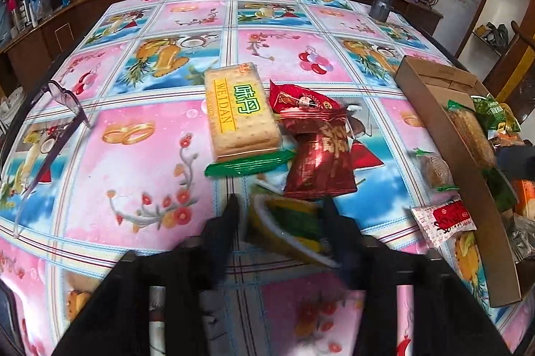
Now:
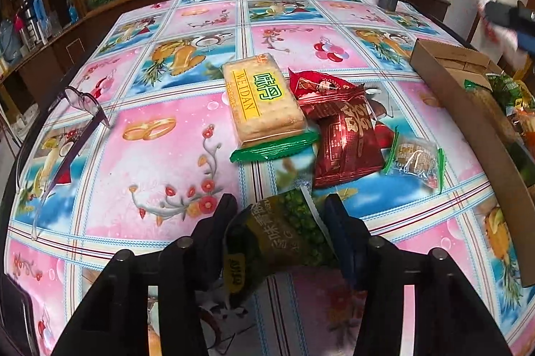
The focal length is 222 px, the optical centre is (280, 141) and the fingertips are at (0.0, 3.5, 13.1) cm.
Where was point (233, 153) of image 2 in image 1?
[208, 166]
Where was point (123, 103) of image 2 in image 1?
[104, 102]
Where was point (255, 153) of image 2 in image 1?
[228, 168]
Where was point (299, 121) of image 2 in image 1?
[275, 138]
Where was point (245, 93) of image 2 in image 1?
[224, 105]
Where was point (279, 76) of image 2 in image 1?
[259, 88]
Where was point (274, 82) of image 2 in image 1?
[253, 94]
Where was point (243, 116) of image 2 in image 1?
[220, 129]
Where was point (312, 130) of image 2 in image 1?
[287, 148]
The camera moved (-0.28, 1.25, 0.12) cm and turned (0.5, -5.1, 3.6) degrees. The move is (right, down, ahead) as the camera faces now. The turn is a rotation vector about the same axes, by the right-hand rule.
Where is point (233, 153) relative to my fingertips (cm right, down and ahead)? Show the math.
In image 1: (208, 166)
Lens distortion: too large to triangulate
Depth ~ 13.8 cm
Right of the camera = (x - centre x) * depth / focal length = (233 - 280) * 13.8 / 222 = -2.9 cm
Down from the camera = (y - centre y) * depth / focal length = (153 - 141) * 13.8 / 222 = 0.7 cm
From the fingertips = (right, down, depth) - fingertips = (-2.9, 0.7, 13.8) - (0.0, 3.5, 13.1) = (-2.9, -2.8, 0.7) cm
Would the fingertips close on that exact spot? no
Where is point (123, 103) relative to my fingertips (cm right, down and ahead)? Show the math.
In image 1: (104, 102)
Lens distortion: too large to triangulate
Depth ~ 18.8 cm
Right of the camera ~ -16.6 cm
Down from the camera ~ -4.0 cm
From the fingertips = (right, down, depth) - fingertips = (-16.6, -4.0, 18.8) - (0.0, 3.5, 13.1) = (-16.6, -7.5, 5.7) cm
Would the fingertips close on that exact spot? no
